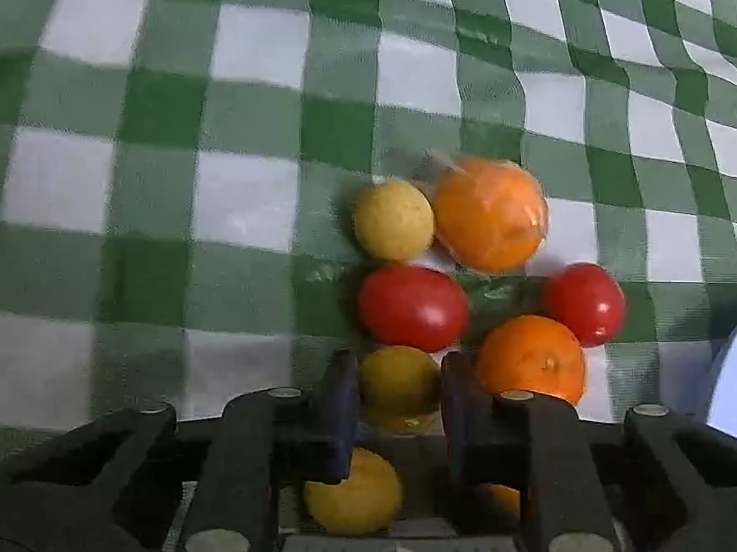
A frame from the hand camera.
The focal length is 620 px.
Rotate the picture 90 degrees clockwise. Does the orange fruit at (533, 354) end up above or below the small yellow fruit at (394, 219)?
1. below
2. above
1.
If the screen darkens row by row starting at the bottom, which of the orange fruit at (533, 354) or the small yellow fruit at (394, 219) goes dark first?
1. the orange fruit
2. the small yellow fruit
1.
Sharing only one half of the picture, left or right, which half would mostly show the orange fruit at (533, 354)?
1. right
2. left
1.
